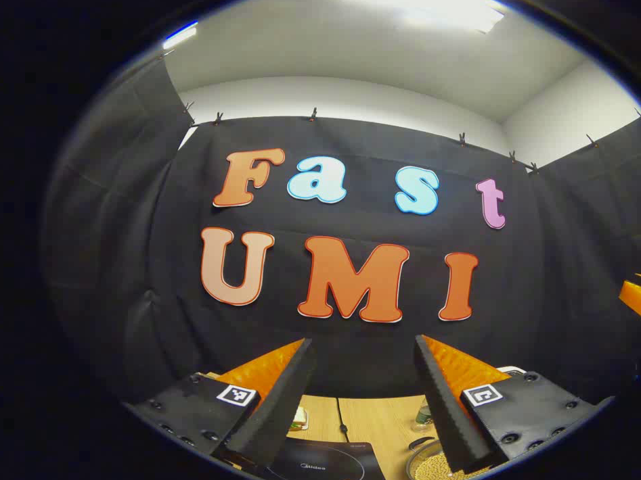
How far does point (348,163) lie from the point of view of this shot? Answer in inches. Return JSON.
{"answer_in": 30.5}
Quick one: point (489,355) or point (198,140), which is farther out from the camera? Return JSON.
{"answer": "point (198,140)"}
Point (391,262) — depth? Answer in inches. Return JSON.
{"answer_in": 25.0}
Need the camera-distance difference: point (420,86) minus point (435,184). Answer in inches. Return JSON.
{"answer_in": 41.1}
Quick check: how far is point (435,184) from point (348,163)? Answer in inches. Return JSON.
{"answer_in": 14.0}
